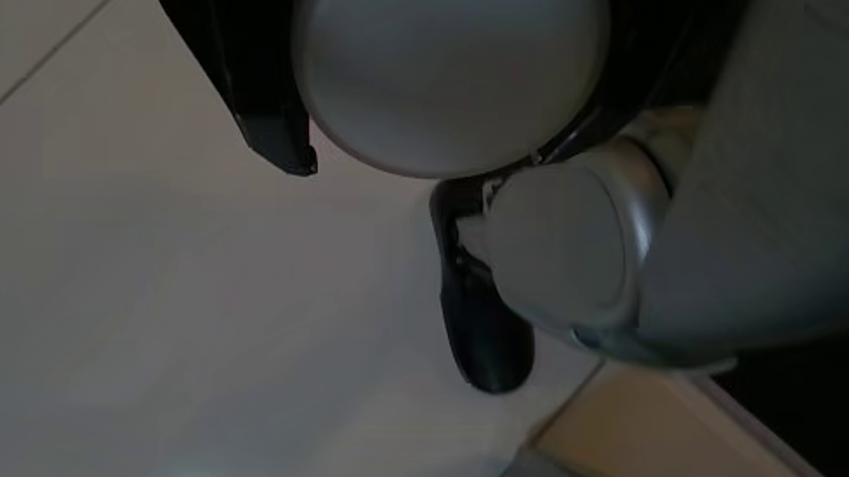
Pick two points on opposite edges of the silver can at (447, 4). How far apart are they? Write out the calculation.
Physical size ~ 3.5 cm
Edge pixels: (294, 4), (608, 4)
Size in the image = 608 - 294 = 314 px
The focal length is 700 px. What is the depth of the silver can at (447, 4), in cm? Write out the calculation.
Depth = focal length * physical size / size in the image = 700 * 3.5 / 314 = 7.8 cm
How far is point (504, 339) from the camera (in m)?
0.560
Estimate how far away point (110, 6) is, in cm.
62.6
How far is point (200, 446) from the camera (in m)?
0.563
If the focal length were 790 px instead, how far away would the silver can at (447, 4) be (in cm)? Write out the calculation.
Depth = focal length * physical size / size in the image = 790 * 3.5 / 314 = 8.8 cm
